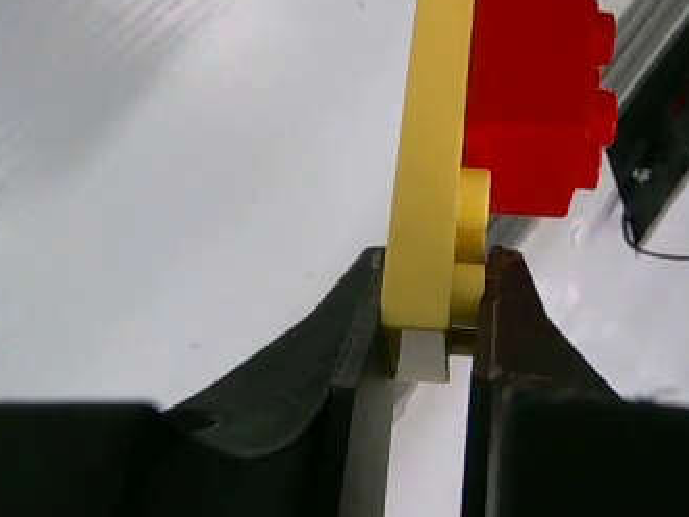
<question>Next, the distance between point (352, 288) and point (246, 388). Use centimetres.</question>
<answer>I'd say 4 centimetres.</answer>
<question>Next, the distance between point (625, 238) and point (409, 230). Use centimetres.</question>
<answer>I'd say 44 centimetres.</answer>
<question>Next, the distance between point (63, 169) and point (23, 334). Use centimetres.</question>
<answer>I'd say 6 centimetres.</answer>
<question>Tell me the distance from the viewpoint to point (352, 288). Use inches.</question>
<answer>It's 5 inches away.</answer>
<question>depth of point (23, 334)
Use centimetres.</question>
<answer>Maybe 28 centimetres.</answer>
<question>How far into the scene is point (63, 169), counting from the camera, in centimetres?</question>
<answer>Roughly 27 centimetres from the viewpoint.</answer>
